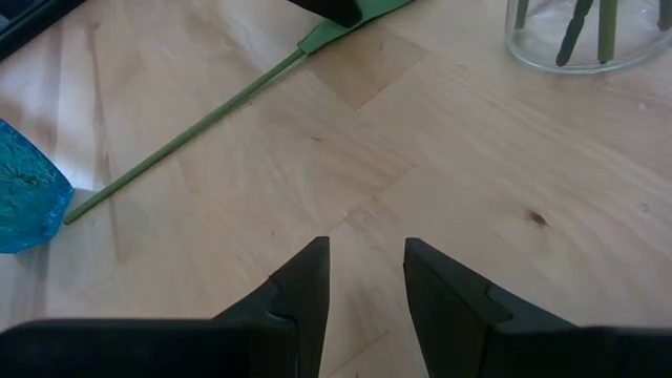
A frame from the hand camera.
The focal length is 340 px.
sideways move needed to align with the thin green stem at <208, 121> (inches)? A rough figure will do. That's 4 inches left.
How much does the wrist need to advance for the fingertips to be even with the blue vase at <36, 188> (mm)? About 89 millimetres, forward only.
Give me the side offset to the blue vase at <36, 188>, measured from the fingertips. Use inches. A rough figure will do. 7 inches left or so.
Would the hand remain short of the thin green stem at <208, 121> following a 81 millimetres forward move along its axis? Yes.
